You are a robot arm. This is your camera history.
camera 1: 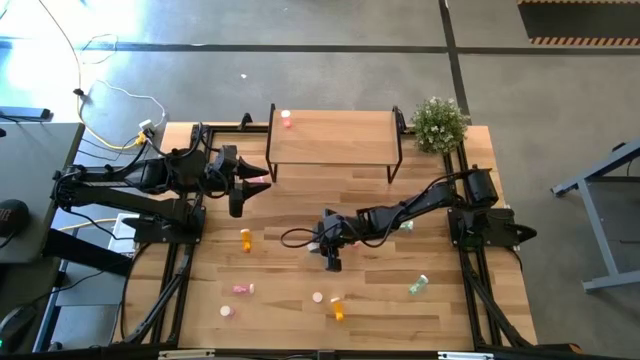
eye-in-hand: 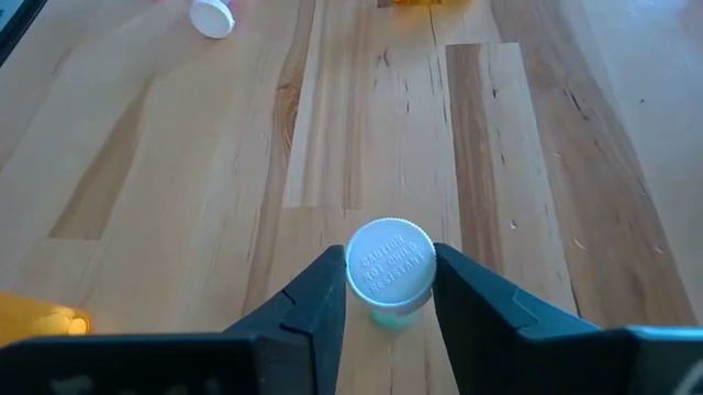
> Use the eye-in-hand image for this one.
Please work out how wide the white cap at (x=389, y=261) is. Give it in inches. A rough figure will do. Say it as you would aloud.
One inch.
